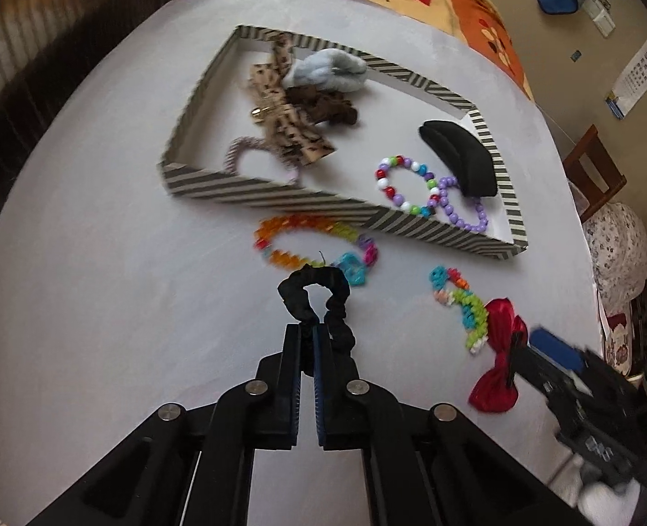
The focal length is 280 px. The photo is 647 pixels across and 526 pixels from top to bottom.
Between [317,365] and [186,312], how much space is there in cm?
10.2

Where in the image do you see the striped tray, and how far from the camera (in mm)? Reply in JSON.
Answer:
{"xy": [262, 196], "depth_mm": 174}

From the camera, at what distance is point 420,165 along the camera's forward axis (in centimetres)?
25.4

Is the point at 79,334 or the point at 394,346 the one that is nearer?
the point at 79,334

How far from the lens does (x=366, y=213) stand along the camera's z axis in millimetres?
189

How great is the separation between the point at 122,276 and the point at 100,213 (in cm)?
5.4

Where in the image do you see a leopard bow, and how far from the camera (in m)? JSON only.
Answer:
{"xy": [285, 132], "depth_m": 0.196}

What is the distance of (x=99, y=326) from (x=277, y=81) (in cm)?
23.4

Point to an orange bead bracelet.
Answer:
(297, 223)

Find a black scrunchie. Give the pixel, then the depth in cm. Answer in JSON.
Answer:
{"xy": [317, 294], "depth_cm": 18.4}

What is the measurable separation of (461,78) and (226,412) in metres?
0.496

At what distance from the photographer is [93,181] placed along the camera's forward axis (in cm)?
15.5

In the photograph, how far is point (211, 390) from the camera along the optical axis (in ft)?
0.473

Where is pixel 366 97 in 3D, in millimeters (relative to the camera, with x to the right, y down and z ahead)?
(50, -185, 275)

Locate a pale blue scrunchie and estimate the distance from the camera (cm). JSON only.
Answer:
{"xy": [331, 72], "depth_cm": 21.7}

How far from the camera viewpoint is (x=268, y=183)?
161 millimetres

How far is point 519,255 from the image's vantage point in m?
0.279

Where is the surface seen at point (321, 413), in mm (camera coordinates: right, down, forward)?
(0, 44, 74)

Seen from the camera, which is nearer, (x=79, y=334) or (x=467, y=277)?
(x=79, y=334)

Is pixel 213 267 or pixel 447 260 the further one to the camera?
pixel 447 260

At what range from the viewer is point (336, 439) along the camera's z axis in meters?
0.066

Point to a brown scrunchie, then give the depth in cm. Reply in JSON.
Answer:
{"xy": [326, 107], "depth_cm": 21.7}

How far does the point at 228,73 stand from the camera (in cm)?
22.2
